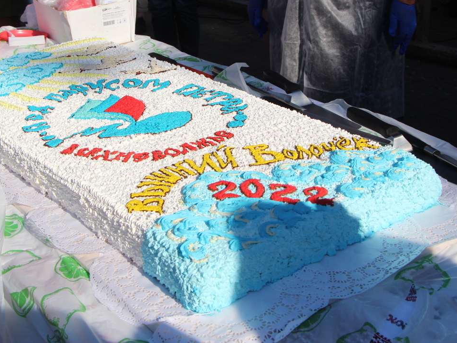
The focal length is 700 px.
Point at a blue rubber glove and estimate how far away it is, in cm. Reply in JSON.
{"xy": [402, 24], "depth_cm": 222.2}
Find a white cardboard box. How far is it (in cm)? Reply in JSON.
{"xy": [89, 22], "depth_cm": 223.9}
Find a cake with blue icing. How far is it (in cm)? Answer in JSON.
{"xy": [181, 163], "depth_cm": 150.9}
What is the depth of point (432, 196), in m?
1.443
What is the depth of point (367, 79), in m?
2.365
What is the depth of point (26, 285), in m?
1.388
